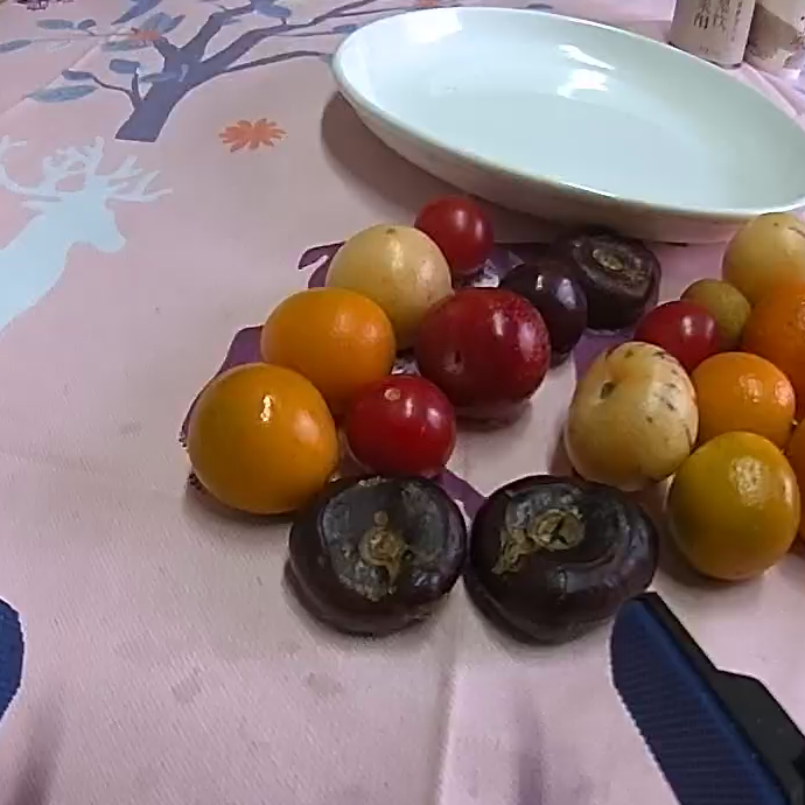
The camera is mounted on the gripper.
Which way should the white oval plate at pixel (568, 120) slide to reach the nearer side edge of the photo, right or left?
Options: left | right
right
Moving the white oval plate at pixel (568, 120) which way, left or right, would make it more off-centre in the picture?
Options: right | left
right
